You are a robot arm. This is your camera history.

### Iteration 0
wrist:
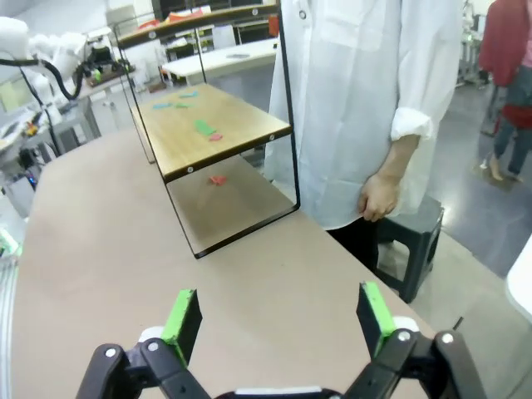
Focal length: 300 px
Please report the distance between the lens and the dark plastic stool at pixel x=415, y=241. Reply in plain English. Maybe 41.6 inches.
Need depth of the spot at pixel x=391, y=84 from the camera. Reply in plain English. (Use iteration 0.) It's about 19.7 inches away.

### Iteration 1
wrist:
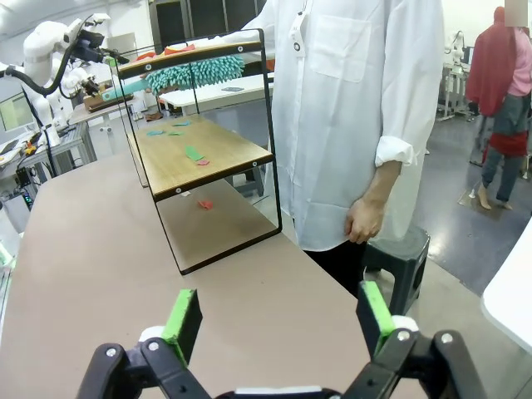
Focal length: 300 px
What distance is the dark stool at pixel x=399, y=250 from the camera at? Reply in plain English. The depth is 42.9 inches.
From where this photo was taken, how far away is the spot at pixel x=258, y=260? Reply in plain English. Roughly 20.2 inches from the viewpoint.
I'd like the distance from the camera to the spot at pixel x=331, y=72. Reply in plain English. It's roughly 21.6 inches from the lens.

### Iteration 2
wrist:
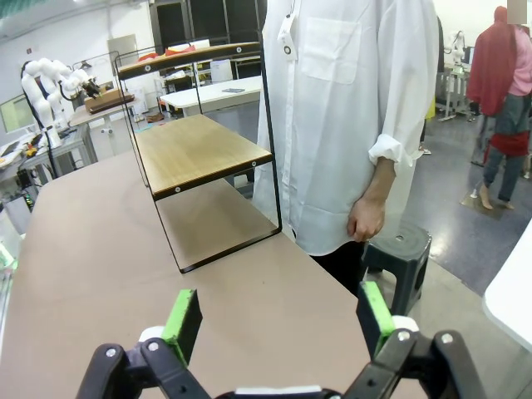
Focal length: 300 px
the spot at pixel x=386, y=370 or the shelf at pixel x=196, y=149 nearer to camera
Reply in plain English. The spot at pixel x=386, y=370 is in front.
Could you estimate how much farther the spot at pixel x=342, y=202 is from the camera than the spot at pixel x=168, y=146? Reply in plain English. Roughly 3.8 inches.
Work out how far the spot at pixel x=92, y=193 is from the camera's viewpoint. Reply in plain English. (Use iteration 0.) Close to 26.9 inches.

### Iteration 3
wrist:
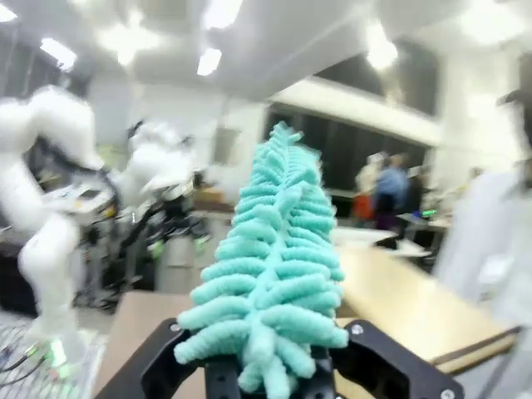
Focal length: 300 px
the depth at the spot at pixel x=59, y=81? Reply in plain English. It's about 170.3 inches away.
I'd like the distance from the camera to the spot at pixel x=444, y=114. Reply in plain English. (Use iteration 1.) 139.8 inches from the camera.
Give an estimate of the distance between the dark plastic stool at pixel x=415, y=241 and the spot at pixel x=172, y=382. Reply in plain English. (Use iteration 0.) Roughly 45.4 inches in a straight line.
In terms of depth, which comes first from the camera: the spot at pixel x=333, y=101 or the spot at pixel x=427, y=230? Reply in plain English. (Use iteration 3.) Should be the spot at pixel x=427, y=230.
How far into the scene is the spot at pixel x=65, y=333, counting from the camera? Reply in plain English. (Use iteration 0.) Roughly 14.7 inches from the viewpoint.
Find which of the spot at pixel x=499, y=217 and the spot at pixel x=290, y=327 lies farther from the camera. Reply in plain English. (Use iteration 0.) Farther: the spot at pixel x=499, y=217
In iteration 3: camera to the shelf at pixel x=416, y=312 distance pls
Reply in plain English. 13.3 inches.
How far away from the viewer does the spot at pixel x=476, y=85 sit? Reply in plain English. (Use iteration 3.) The spot at pixel x=476, y=85 sits about 184.9 inches away.
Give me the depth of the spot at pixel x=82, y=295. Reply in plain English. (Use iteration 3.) Around 79.7 inches.
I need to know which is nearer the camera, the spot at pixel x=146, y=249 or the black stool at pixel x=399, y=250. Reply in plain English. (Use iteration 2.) The nearer one is the spot at pixel x=146, y=249.
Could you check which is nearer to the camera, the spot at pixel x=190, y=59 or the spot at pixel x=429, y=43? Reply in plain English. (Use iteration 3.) The spot at pixel x=190, y=59, by the look of it.
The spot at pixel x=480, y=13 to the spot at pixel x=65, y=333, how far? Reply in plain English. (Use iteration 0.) About 197.6 inches.
